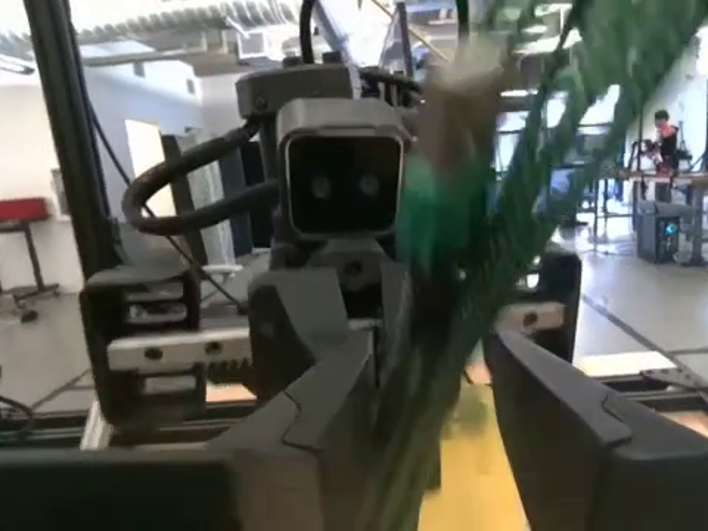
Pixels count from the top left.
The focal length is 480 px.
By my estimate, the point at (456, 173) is 8.2 cm from the camera.
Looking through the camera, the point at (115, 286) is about 17.9 cm away.
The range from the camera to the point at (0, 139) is 501.3 cm.
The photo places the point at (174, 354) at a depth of 18.1 cm.
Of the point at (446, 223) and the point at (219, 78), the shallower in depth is the point at (446, 223).
